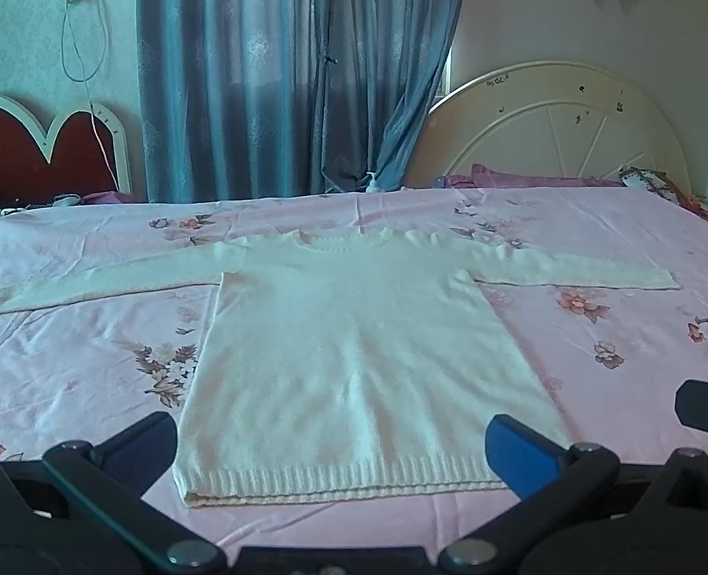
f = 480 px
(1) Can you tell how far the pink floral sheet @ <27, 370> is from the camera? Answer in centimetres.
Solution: 47.0 cm.
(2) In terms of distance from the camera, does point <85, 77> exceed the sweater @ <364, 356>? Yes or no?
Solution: Yes.
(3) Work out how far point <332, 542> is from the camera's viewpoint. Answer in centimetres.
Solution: 31.8 cm.
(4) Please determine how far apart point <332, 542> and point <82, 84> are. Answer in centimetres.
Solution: 221.3 cm.
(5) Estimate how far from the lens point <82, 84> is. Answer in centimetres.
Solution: 177.0 cm.
